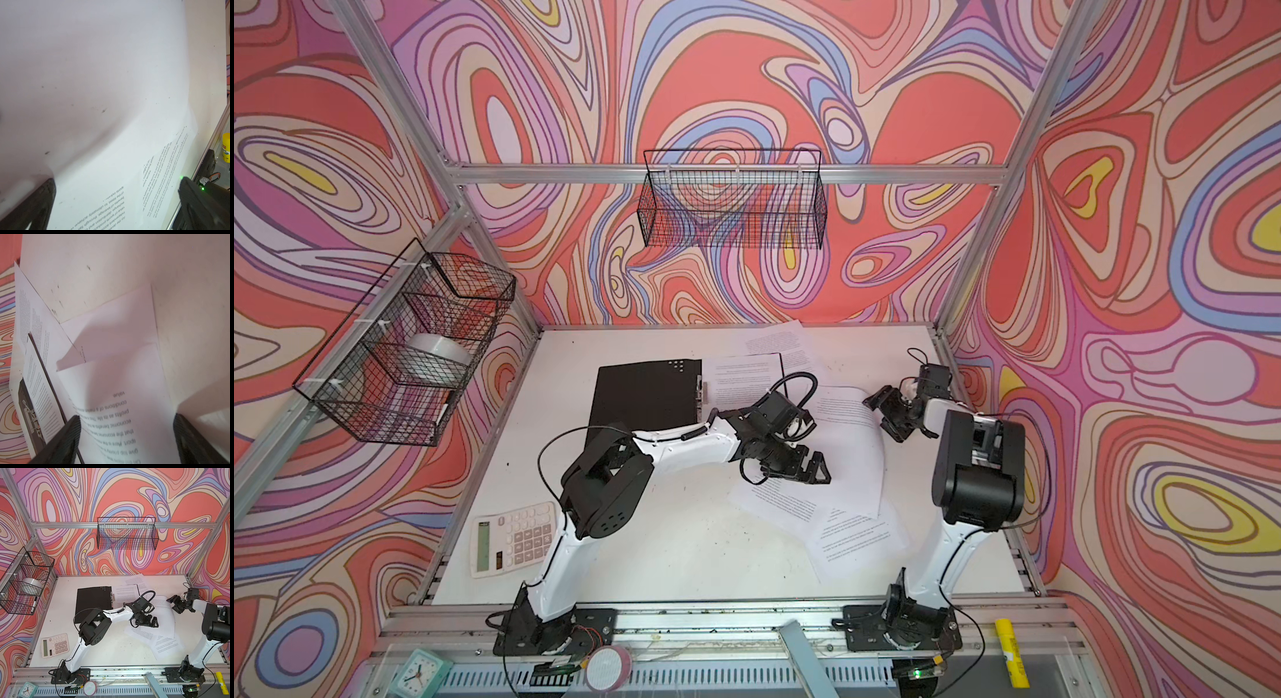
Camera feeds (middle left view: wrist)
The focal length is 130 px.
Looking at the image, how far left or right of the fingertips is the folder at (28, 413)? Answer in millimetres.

Left by 296 millimetres

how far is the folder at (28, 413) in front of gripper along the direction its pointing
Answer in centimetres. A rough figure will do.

21 centimetres

